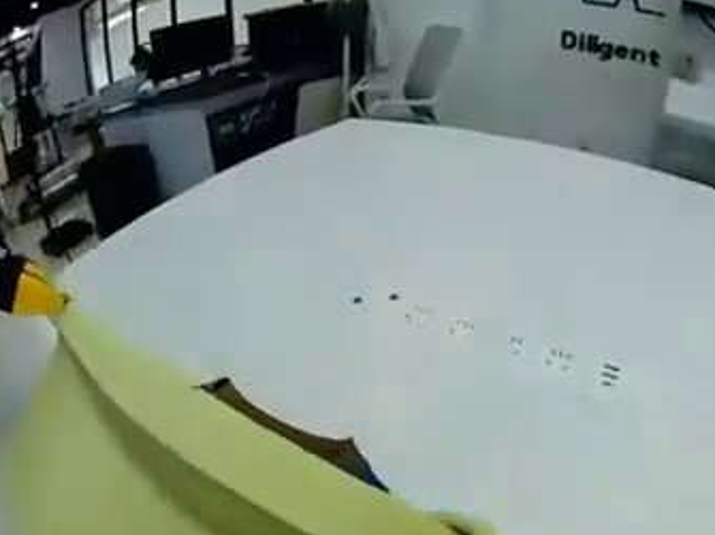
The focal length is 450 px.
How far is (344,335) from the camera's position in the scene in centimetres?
37.1

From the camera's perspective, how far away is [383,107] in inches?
92.45

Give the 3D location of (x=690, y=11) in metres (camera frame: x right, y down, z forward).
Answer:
(1.468, -1.365, 1.501)

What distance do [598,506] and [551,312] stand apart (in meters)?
0.19

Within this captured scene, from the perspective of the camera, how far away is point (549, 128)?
7.422 ft

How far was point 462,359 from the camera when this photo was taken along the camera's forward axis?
0.33 meters

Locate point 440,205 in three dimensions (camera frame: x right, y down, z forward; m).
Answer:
(0.105, -0.081, 0.574)

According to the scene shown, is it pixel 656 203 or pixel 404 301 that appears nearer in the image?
pixel 404 301

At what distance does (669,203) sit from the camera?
1.837ft

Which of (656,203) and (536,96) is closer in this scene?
(656,203)

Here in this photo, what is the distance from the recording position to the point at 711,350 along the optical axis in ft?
0.97

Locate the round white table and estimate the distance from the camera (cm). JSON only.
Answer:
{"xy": [654, 425], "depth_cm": 24.6}

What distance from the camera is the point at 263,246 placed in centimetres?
52.7

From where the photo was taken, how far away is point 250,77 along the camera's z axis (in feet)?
7.32

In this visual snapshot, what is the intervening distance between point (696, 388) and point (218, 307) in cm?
43.0

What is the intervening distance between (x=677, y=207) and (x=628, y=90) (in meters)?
1.83

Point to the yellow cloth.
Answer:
(163, 489)

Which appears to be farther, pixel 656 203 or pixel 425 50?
pixel 425 50

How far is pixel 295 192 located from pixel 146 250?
0.23m
